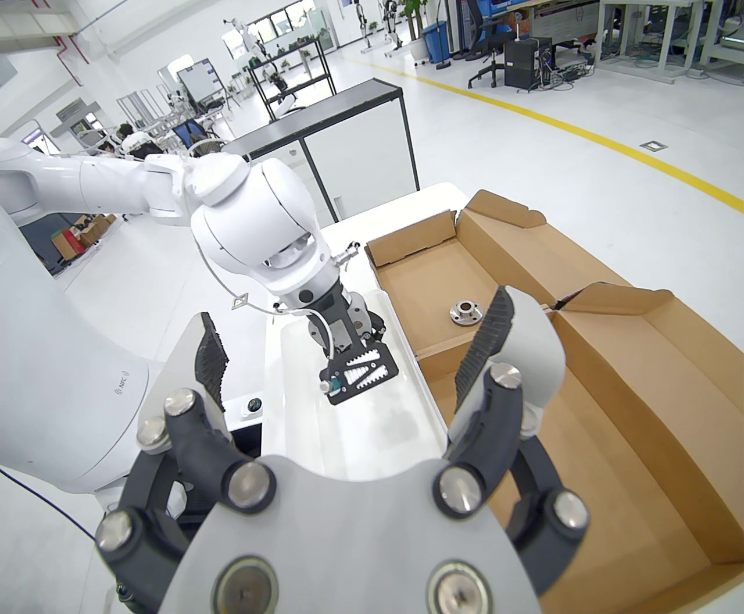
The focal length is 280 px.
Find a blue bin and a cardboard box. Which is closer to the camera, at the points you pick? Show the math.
Blue bin: at (437, 45), depth ≈ 416.3 cm
Cardboard box: at (641, 429), depth ≈ 29.0 cm
Depths: 29.0 < 416.3
Answer: cardboard box
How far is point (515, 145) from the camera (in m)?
2.213
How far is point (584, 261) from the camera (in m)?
0.584
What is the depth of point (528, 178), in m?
1.884
